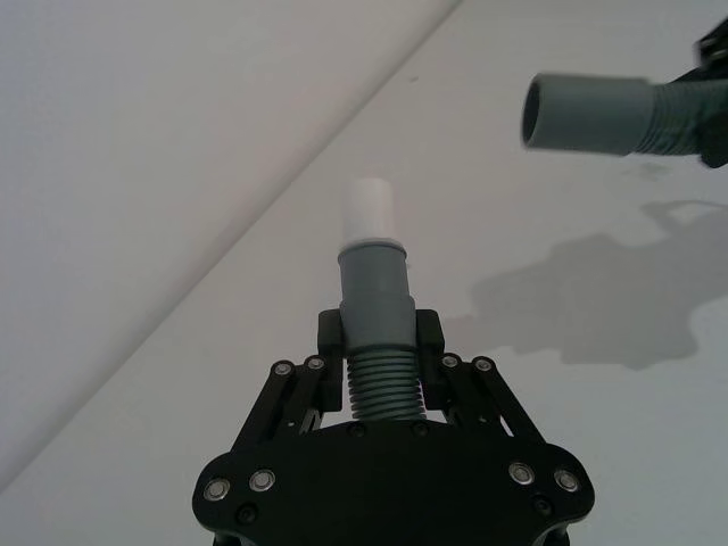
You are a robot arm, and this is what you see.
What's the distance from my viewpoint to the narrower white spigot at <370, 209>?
~16.3 centimetres

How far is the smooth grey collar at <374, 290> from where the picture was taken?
~15.0 centimetres

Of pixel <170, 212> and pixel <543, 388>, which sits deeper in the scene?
pixel <170, 212>

